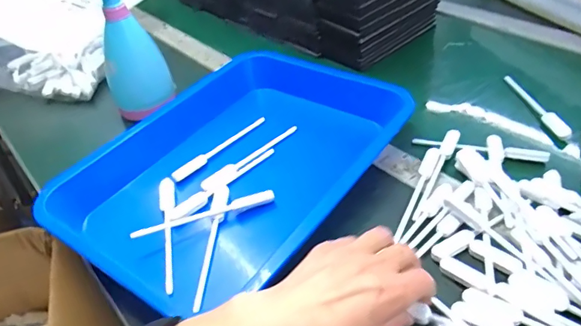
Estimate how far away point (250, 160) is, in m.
0.53
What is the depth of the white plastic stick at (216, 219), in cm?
44.8
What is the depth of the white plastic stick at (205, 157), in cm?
55.4
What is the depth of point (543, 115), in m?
0.56
